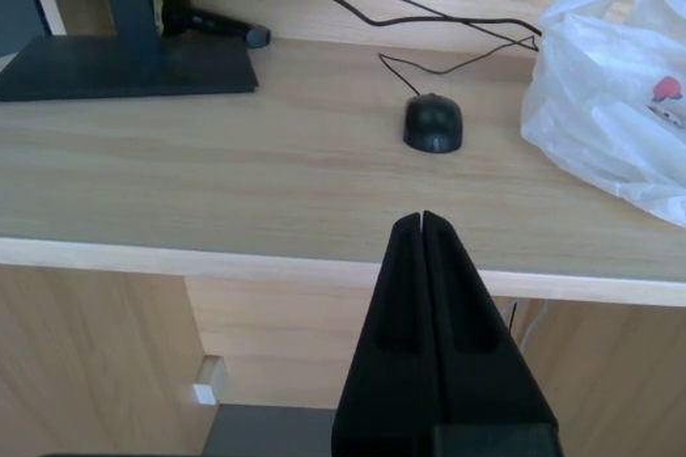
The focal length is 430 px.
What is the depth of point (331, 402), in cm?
116.0
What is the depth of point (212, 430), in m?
1.11
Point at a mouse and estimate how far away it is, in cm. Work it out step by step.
Position in the image: (433, 132)
Opposite edges: (404, 121), (462, 125)
Span in the image = √((462 − 404)² + (125 − 121)²) = 58 px
Actual span ≈ 4.9 cm
Distance from the camera = focal length × actual span / span in the image = 430 × 4.9 / 58 = 36.3 cm
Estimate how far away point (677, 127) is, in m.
0.28
